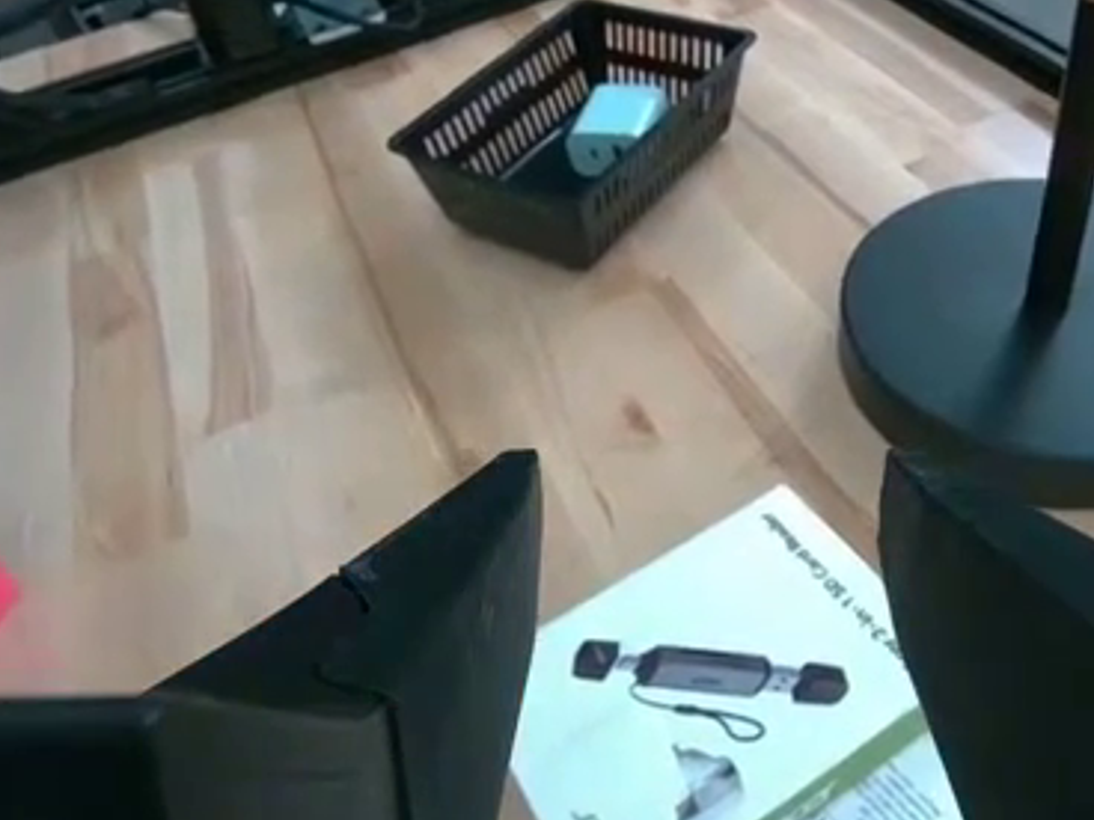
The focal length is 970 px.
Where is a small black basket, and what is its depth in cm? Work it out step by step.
Pixel: (652, 46)
Endpoints: (462, 225), (708, 23)
Span in the image = √((708 - 462)² + (225 - 23)²) = 318 px
True span ≈ 16.4 cm
Depth = focal length · true span / span in the image = 970 · 16.4 / 318 = 50.0 cm
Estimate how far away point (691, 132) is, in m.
0.469
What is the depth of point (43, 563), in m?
0.363
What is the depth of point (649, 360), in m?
0.398
